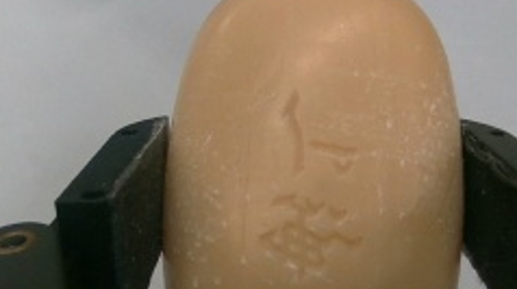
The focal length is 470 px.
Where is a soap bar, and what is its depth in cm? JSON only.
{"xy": [313, 183], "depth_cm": 8.2}
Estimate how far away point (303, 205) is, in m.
0.081
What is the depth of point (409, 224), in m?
0.083
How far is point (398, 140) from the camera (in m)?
0.086
